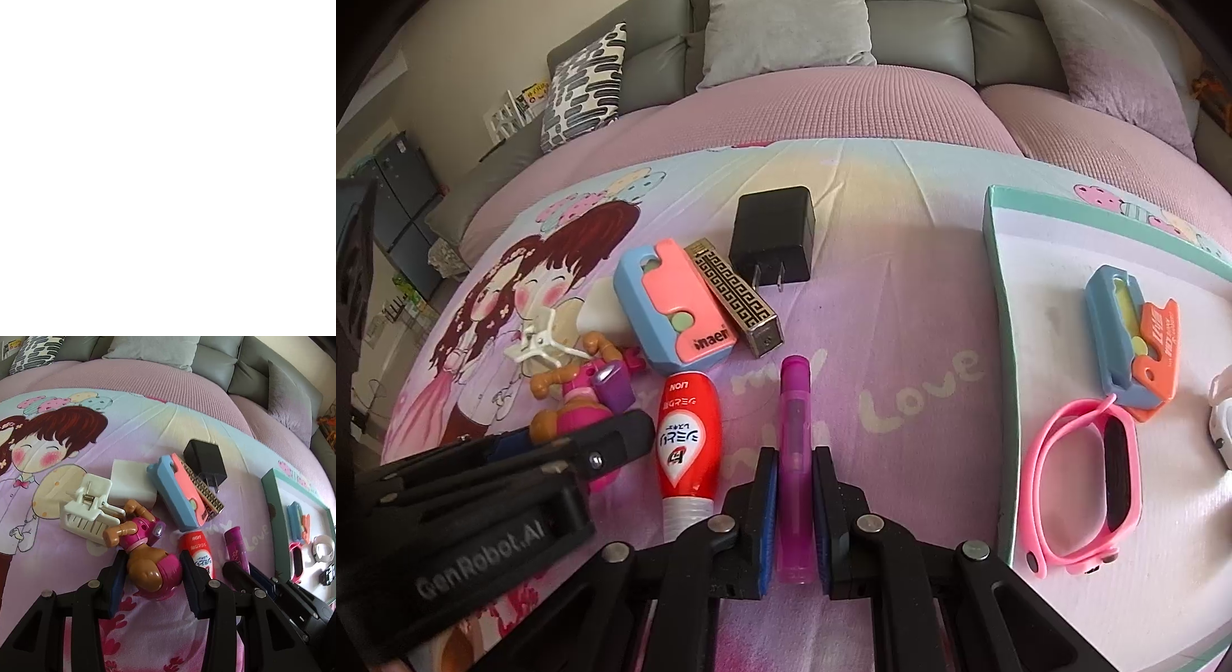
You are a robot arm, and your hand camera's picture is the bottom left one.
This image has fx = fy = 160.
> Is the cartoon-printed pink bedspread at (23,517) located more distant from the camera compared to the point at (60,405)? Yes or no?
no
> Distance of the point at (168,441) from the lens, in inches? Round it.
8 in
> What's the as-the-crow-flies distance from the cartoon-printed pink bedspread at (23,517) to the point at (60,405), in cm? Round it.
21 cm
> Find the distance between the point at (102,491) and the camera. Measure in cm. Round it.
10 cm
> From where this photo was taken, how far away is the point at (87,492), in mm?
96 mm
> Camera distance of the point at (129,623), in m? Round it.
0.10 m
